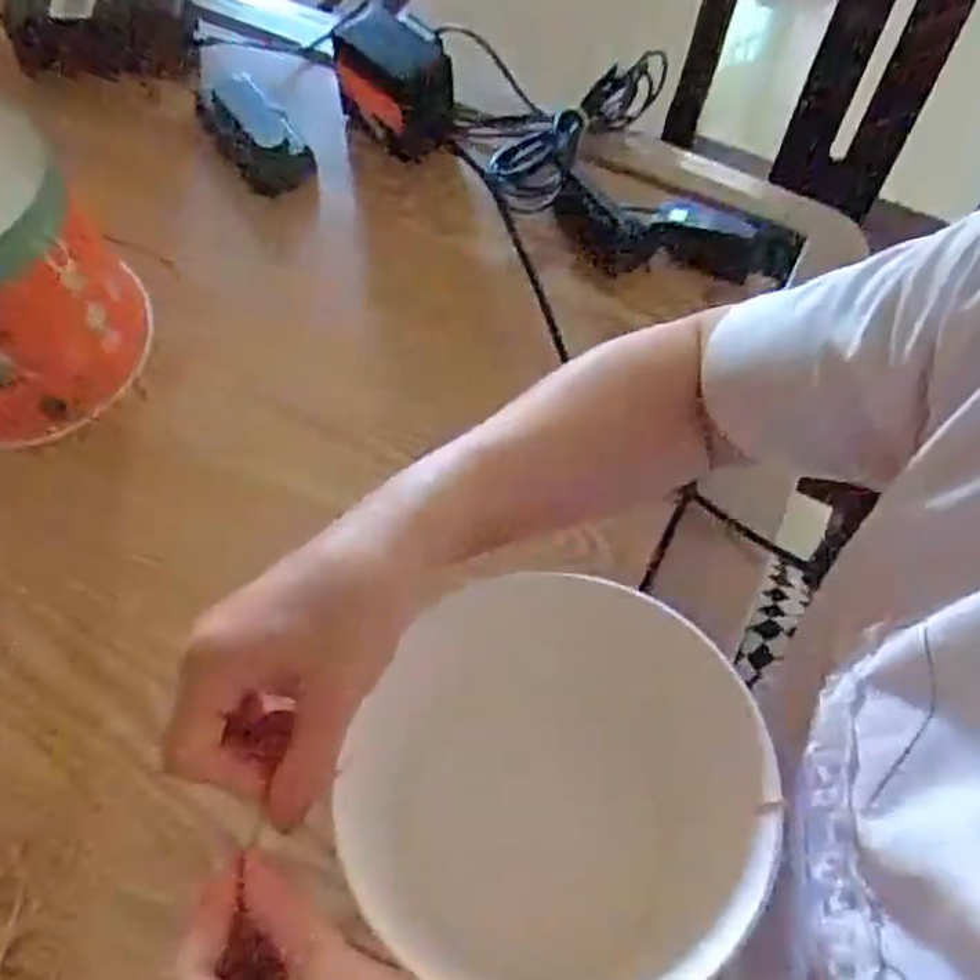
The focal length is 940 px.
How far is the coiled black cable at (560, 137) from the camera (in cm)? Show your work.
Edge pixels: (502, 192), (667, 56)
Physical size: about 15.5 cm
Size in pixels = sqrt((667 - 502)^2 + (192 - 56)^2) = 214 px
Distance from the camera = focal length * physical size / size in pixels = 940 * 15.5 / 214 = 68.1 cm
